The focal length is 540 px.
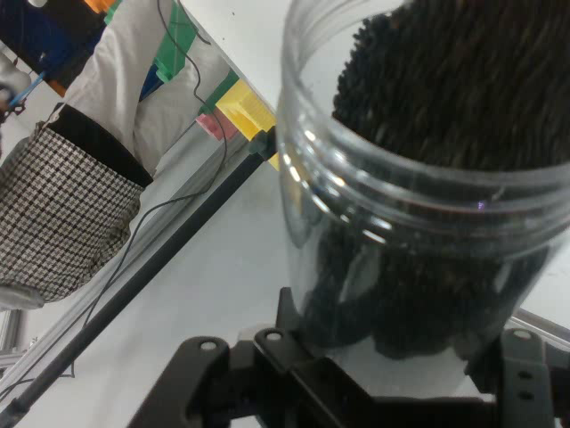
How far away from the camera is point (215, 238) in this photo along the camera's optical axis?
1592 millimetres

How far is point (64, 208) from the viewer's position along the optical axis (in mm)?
1553

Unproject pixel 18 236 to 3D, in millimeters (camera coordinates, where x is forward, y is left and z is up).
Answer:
(1506, 739, -64)

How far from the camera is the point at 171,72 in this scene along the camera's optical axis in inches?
80.40

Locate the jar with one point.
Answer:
(427, 169)

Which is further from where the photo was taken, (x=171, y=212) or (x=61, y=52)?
(x=61, y=52)

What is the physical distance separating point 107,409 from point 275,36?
1132mm

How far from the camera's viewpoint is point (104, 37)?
1.598 metres

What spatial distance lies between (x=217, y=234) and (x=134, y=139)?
405 mm

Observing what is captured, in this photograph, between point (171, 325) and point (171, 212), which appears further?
point (171, 212)

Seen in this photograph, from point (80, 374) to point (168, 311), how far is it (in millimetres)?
306

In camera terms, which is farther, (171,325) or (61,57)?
(61,57)

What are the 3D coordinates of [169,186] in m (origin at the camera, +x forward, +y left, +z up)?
(2.199, 0.471, 0.110)

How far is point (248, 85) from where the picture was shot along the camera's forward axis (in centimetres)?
82.3

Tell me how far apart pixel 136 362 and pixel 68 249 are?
0.449 m

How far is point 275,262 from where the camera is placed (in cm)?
135.0

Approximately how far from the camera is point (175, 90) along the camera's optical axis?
5.700 feet

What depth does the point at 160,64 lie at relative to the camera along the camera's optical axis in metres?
2.026
